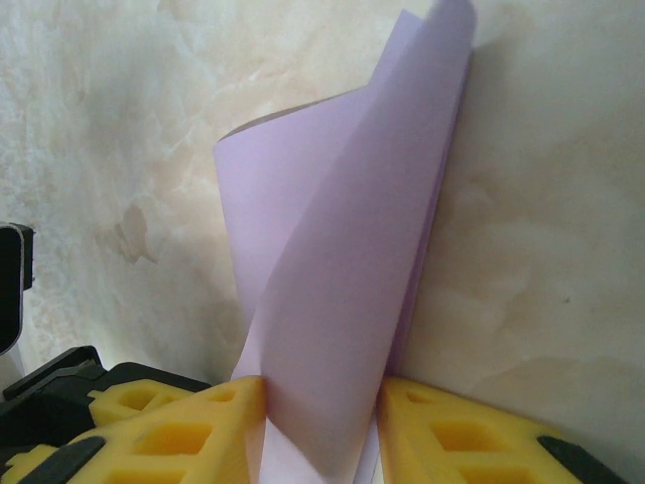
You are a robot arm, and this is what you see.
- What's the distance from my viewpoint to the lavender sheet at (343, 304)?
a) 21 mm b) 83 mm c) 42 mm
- b) 83 mm
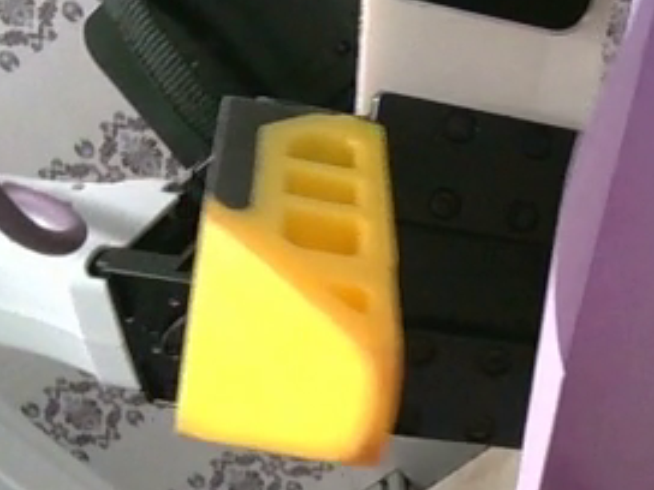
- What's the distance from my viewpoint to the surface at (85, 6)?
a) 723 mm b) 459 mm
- a) 723 mm
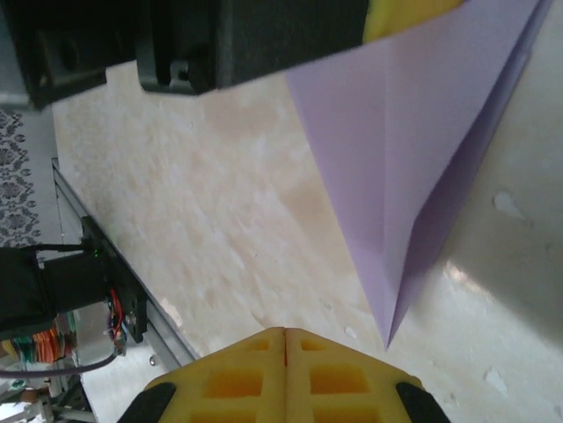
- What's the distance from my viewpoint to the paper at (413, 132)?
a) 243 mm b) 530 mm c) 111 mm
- c) 111 mm
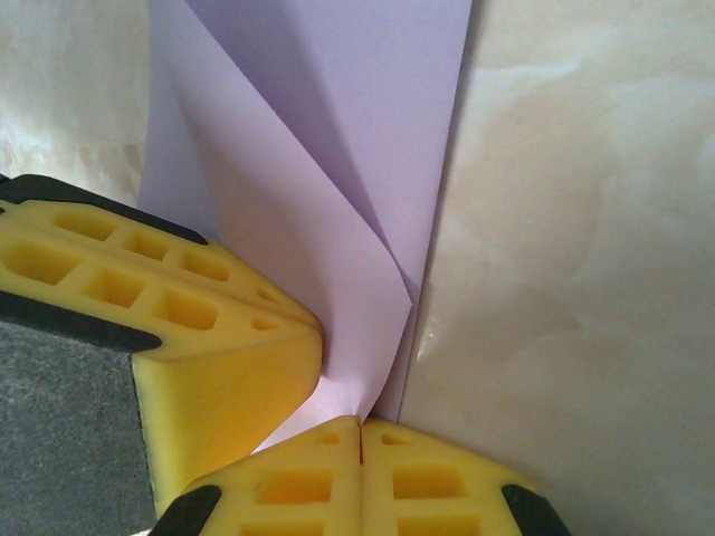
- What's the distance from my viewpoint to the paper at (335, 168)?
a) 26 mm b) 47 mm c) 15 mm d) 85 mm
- d) 85 mm
